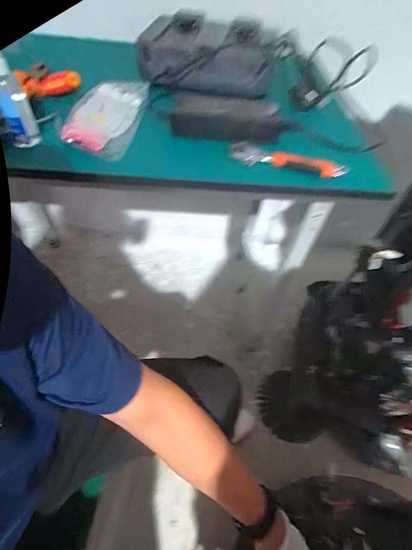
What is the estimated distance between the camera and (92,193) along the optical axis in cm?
117.1

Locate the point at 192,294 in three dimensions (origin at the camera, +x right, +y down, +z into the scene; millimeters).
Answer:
(-54, 79, 1211)

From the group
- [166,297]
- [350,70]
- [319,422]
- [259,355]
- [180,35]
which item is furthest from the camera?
[166,297]

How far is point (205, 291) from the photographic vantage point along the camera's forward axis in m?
1.218

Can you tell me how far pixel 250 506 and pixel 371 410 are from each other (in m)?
0.599

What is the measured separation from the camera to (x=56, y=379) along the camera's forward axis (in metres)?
0.296

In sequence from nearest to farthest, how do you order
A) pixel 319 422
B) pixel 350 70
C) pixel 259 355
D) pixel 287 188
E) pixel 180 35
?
1. pixel 287 188
2. pixel 180 35
3. pixel 350 70
4. pixel 319 422
5. pixel 259 355

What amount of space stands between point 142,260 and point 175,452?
40.60 inches

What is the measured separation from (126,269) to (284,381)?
728 mm

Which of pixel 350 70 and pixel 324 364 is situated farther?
pixel 324 364

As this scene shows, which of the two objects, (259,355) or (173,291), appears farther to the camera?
(173,291)

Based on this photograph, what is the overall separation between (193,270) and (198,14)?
860mm

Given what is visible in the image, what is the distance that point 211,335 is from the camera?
1115mm

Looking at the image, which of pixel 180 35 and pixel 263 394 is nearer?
pixel 180 35

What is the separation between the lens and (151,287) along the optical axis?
121.1 centimetres

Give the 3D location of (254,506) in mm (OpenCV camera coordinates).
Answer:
(68, 323, 417)

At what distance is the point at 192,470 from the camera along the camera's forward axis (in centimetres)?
38.7

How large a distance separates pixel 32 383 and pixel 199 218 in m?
1.063

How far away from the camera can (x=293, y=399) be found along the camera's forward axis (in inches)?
37.22

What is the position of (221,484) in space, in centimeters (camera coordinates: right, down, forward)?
(2.2, 29.8, 42.7)

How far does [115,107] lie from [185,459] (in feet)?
1.930

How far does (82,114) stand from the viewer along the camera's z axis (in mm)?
523

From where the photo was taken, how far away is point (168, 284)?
121.0cm
